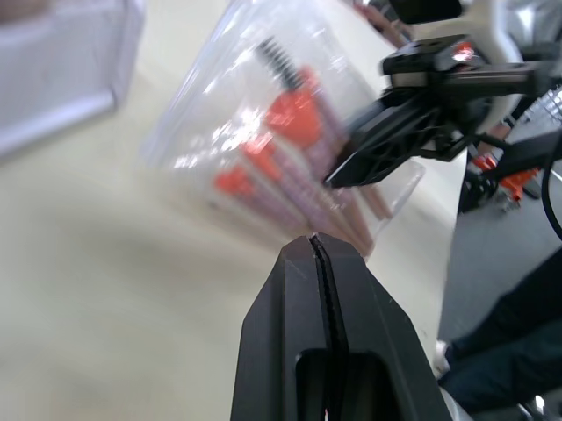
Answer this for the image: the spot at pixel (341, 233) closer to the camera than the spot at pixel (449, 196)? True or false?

True.

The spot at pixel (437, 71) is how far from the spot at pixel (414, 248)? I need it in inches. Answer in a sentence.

Going straight from the spot at pixel (414, 248) to the spot at pixel (437, 71) covers 5.8 inches.

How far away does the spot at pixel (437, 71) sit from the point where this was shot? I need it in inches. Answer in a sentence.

Measured from the camera, the spot at pixel (437, 71) is 6.6 inches away.

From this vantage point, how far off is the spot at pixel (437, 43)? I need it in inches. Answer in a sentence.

The spot at pixel (437, 43) has a depth from the camera of 7.0 inches.

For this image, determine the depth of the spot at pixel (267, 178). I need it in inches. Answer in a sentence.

The spot at pixel (267, 178) has a depth from the camera of 6.1 inches.

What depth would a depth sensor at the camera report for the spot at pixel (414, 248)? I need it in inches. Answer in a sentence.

The spot at pixel (414, 248) sits 10.7 inches from the camera.

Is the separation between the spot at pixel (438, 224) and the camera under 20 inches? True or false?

True.

